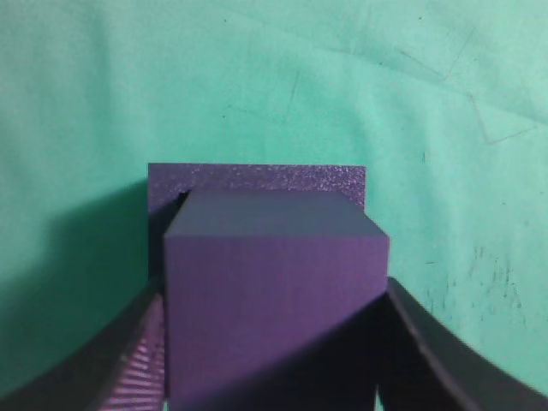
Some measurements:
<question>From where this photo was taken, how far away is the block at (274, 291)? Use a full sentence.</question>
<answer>The block at (274, 291) appears at a camera distance of 9.5 centimetres.</answer>
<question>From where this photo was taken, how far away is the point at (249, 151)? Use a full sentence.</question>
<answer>The point at (249, 151) appears at a camera distance of 23.5 centimetres.</answer>
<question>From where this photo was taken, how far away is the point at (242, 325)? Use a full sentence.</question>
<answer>The point at (242, 325) appears at a camera distance of 9.6 centimetres.</answer>
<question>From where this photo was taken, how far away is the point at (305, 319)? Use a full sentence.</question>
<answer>The point at (305, 319) appears at a camera distance of 9.7 centimetres.</answer>
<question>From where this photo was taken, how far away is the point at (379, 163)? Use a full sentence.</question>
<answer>The point at (379, 163) appears at a camera distance of 23.7 centimetres.</answer>
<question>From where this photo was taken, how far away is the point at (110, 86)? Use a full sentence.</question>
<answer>The point at (110, 86) appears at a camera distance of 23.2 centimetres.</answer>
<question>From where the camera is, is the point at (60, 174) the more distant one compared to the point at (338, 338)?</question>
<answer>Yes.</answer>
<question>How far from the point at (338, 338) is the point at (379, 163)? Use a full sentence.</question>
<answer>Taking depth into account, the point at (379, 163) and the point at (338, 338) are 15.3 centimetres apart.</answer>
